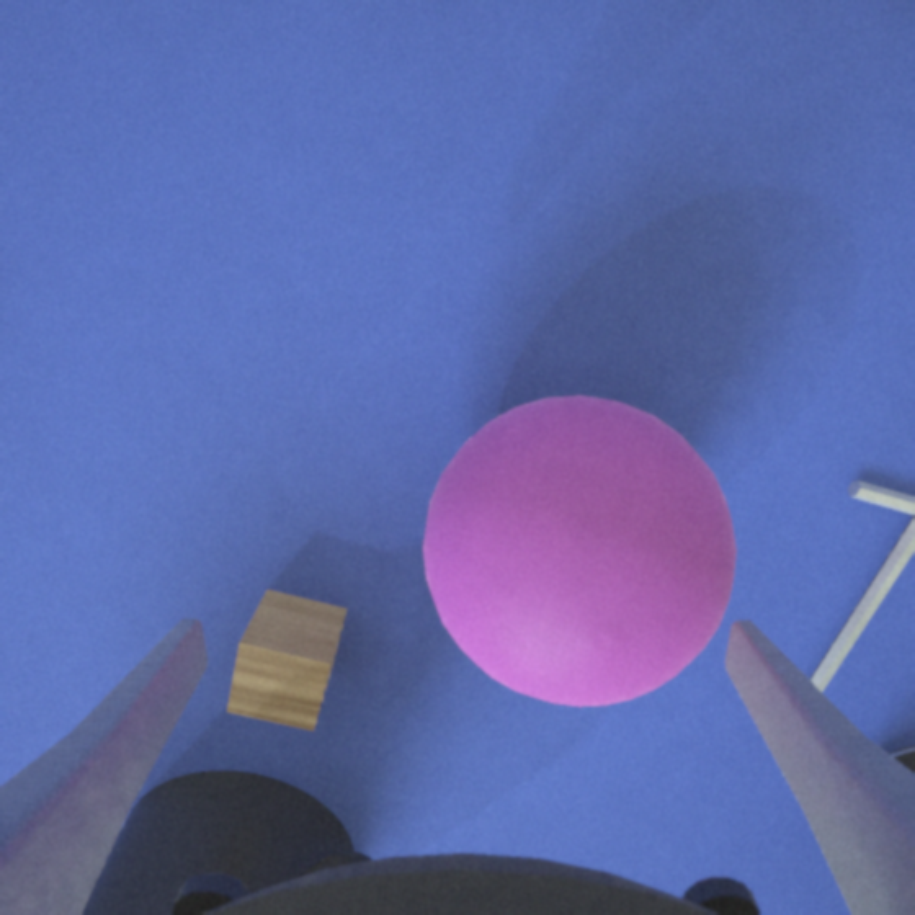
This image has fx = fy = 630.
As shown by the wrist cam, the gripper reaches the surface at (x=298, y=7) in aim by moving up.
The z-distance from the camera to the hex key is 18 centimetres.
Measured from the fingertips in the gripper frame, the cube lies 5 centimetres to the left, 4 centimetres down and 5 centimetres forward.
To be level with the ball, the gripper must still advance 1 centimetre.
The Euclidean distance from the gripper fingertips to the surface at (x=705, y=110) is 12 centimetres.
For the fingertips to be even with the surface at (x=298, y=7), the arm must advance 7 centimetres.
The Euclidean distance from the gripper fingertips to the surface at (x=579, y=342) is 9 centimetres.
